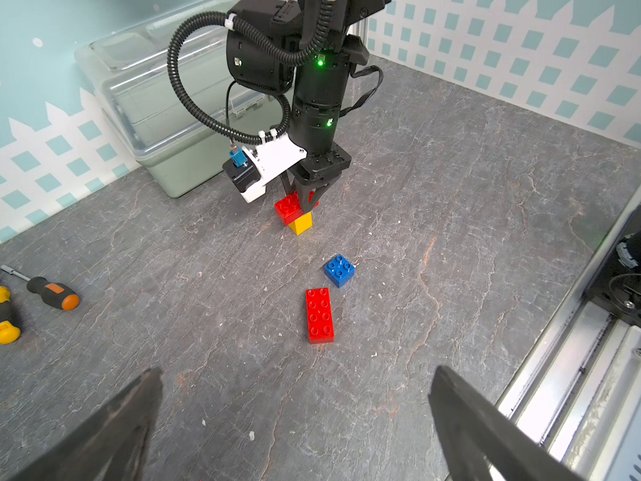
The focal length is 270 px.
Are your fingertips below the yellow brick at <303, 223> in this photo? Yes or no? Yes.
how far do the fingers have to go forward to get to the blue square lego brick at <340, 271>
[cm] 25.1
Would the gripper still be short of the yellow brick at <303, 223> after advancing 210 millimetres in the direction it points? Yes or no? Yes.
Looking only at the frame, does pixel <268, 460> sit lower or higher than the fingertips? Lower.
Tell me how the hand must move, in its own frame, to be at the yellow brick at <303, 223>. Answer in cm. right by 1.5, down by 9.3 and forward by 32.9
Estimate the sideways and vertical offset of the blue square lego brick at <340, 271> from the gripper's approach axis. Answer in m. right by 0.066 and down by 0.127
